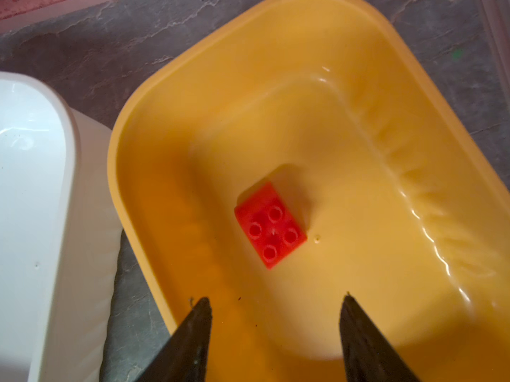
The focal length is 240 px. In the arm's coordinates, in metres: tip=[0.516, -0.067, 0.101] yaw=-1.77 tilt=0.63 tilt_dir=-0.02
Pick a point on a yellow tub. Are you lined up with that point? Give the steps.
Yellow tub: at (301, 100)
Where the gripper would land if lowered vertically: (283, 269)
Error right in the picture ≈ 0.015 m
Error up in the picture ≈ 0.115 m
Picture right, in the arm's axes = (cos(yaw), sin(yaw)) = (cos(-1.77), sin(-1.77)) = (-0.198, -0.980)
Picture up, in the arm's axes = (-sin(yaw), cos(yaw)) = (0.980, -0.198)
Move = error right × picture right + error up × picture up = 0.015 × (-0.198, -0.980) + 0.115 × (0.980, -0.198) = (0.110, -0.037) m
Goal = tip + move = (0.516, -0.067) + (0.110, -0.037) = (0.626, -0.104) m
Distance to move = √(0.110² + (-0.037)²) = 0.116 m
Lined up (within 0.02 m)? 0.116 ≥ 0.02, so no
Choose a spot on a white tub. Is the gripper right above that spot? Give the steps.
White tub: at (28, 229)
Where the gripper would land if lowered vertically: (283, 269)
Error right in the picture ≈ -0.209 m
Error up in the picture ≈ 0.026 m
Picture right, in the arm's axes = (cos(yaw), sin(yaw)) = (cos(-1.77), sin(-1.77)) = (-0.198, -0.980)
Picture up, in the arm's axes = (-sin(yaw), cos(yaw)) = (0.980, -0.198)
Move = error right × picture right + error up × picture up = -0.209 × (-0.198, -0.980) + 0.026 × (0.980, -0.198) = (0.067, 0.200) m
Goal = tip + move = (0.516, -0.067) + (0.067, 0.200) = (0.583, 0.133) m
Distance to move = √(0.067² + 0.200²) = 0.211 m
Lined up (within 0.02 m)? 0.211 ≥ 0.02, so no
